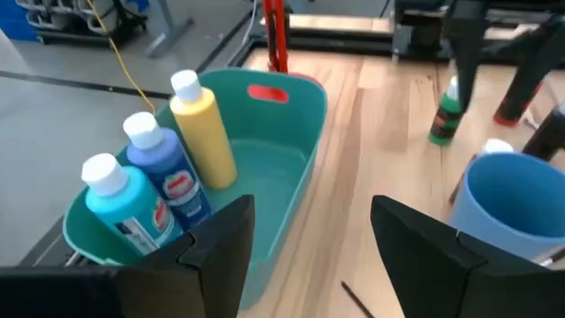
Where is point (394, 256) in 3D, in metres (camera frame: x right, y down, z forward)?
(0.033, 0.029, 0.087)

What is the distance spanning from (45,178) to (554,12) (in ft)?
6.893

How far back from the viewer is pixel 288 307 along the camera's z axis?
304 mm

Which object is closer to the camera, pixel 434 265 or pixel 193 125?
pixel 434 265

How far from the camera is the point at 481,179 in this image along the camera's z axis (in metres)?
0.273

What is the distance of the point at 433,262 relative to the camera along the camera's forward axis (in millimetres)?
68

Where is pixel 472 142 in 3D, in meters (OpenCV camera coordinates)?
(0.280, -0.024, 0.430)

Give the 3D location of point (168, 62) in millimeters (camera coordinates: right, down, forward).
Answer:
(-920, -784, 2412)

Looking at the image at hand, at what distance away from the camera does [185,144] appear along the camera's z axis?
362 millimetres

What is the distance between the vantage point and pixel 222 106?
43.2cm

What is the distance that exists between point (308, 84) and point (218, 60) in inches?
85.69

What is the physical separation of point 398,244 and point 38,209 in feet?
6.324

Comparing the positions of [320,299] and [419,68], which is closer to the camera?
[320,299]

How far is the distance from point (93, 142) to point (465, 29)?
6.754 ft

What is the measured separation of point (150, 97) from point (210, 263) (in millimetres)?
2266

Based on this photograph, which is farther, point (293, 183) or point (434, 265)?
point (293, 183)

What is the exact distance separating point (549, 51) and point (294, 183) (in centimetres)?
28.8

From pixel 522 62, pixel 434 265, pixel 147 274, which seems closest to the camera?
pixel 147 274

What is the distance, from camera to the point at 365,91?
536mm

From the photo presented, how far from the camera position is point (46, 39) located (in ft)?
9.130

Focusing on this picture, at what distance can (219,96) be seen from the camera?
1.378ft

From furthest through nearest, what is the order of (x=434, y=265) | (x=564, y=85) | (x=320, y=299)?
(x=564, y=85) > (x=320, y=299) > (x=434, y=265)

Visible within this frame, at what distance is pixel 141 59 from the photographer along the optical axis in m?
2.467
